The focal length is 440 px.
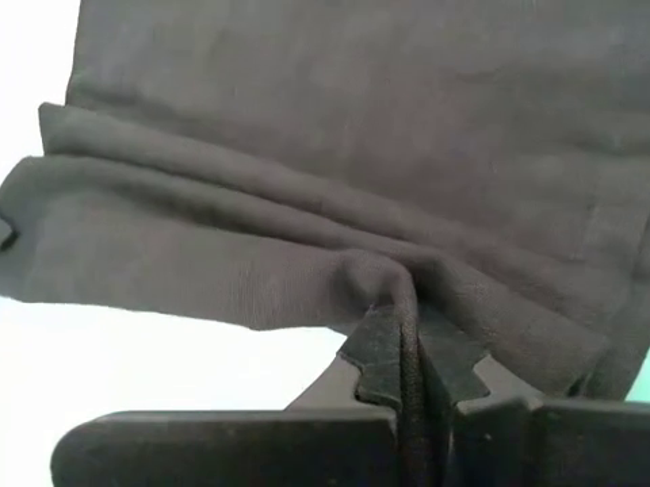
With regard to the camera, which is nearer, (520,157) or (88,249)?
(520,157)

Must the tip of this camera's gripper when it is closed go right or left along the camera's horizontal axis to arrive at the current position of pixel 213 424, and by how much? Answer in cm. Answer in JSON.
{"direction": "left", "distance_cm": 2.6}

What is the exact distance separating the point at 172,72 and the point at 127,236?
0.067 meters

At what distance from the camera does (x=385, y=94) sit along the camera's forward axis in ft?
0.439

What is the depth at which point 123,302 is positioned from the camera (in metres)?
0.172

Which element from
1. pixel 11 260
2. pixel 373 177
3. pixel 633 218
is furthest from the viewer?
pixel 11 260

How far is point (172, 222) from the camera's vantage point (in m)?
0.174

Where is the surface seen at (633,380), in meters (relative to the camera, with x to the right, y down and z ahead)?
(0.071, 0.032, 0.097)

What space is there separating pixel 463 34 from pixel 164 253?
128 millimetres

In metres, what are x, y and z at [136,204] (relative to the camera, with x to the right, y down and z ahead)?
(-0.076, -0.016, 0.182)

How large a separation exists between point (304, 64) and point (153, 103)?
70 millimetres

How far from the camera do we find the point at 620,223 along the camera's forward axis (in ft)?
0.327

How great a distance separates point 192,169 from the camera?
167mm

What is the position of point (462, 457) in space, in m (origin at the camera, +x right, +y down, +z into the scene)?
(0.018, 0.028, 0.057)

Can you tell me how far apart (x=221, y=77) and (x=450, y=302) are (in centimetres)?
11.6

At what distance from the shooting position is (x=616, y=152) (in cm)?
10.2

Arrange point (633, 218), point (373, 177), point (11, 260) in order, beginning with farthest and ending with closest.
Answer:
point (11, 260)
point (373, 177)
point (633, 218)

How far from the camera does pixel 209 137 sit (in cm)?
16.7

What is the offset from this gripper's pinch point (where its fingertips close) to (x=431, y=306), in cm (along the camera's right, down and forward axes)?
(1.2, -0.2, 0.9)

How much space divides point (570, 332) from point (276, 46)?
0.420ft

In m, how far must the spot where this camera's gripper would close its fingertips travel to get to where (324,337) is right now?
0.038

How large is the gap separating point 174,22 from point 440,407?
177mm

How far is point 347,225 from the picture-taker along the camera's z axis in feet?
0.449

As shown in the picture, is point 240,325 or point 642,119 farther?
point 240,325

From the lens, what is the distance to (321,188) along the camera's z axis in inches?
5.59

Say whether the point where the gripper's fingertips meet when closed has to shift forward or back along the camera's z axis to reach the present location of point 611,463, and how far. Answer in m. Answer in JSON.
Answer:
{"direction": "back", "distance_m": 0.075}
